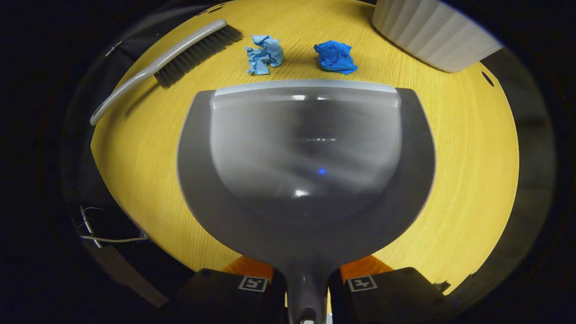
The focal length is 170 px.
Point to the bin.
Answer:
[429, 27]

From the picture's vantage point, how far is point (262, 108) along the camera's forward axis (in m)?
0.139

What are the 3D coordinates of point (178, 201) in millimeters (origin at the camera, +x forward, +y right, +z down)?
(151, -125, 49)

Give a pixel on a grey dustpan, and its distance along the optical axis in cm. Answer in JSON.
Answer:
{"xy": [306, 166], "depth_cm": 13.3}

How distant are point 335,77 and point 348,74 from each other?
0.016 m

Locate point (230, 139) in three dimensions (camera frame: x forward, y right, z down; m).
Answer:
(0.141, -0.052, -0.023)

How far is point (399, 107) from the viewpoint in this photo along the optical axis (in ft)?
0.411

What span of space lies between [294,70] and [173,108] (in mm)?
159

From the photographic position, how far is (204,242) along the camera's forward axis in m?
0.144

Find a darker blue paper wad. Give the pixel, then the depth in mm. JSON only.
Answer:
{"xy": [335, 57], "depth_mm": 123}

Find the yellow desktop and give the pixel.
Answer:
[468, 171]

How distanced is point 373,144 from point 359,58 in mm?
124

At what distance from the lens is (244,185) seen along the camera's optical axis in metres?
0.137

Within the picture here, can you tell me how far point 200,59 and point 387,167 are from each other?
0.916 ft

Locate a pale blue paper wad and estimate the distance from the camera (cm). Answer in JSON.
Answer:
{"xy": [265, 54], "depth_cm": 13.8}

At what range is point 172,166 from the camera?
0.510 ft

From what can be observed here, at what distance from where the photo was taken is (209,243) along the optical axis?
0.143 m

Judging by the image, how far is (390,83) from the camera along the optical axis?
0.447ft

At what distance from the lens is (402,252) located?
118mm

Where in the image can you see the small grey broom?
(169, 65)
